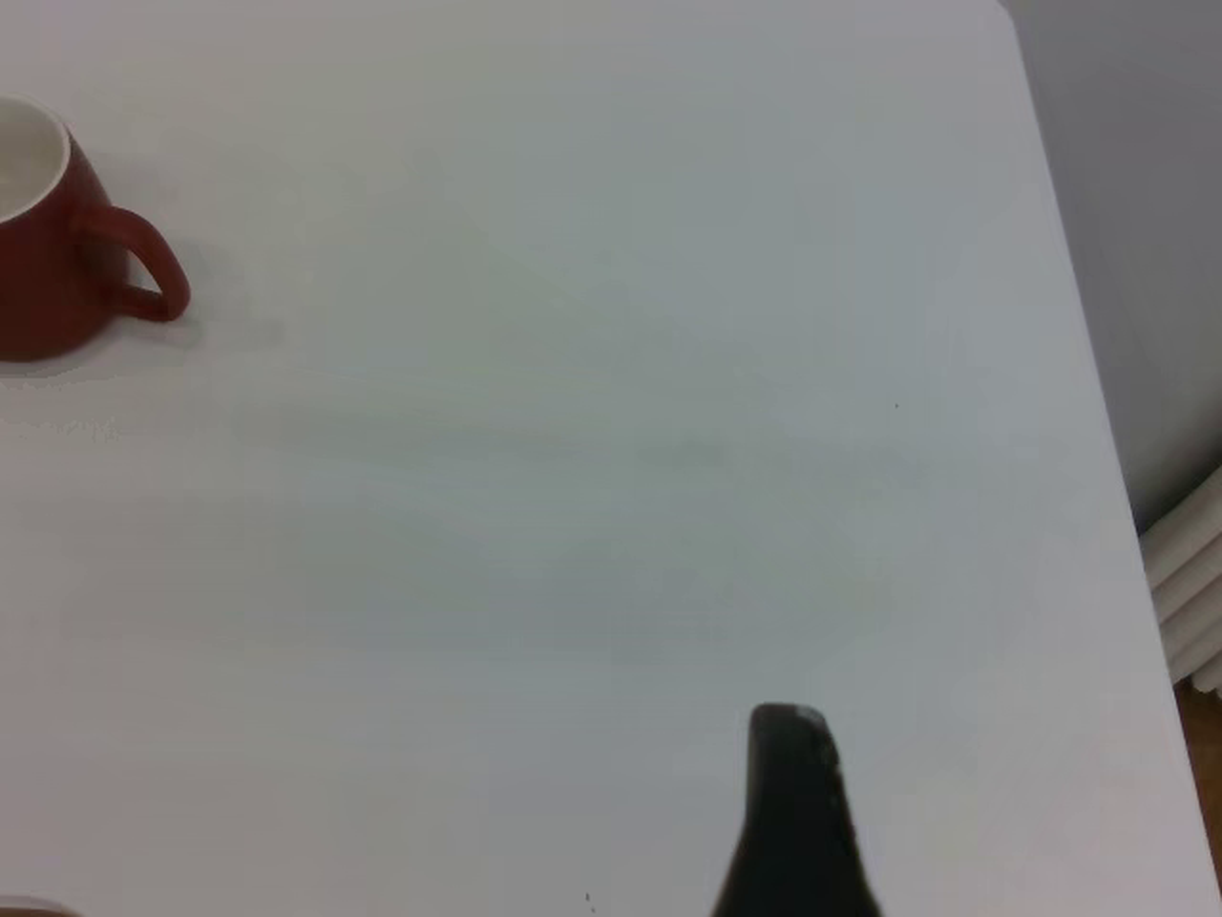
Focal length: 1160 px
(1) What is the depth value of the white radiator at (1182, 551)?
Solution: Roughly 108.0 cm.
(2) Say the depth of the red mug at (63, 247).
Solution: Roughly 48.8 cm.
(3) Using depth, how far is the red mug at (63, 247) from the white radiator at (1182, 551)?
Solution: Roughly 97.7 cm.
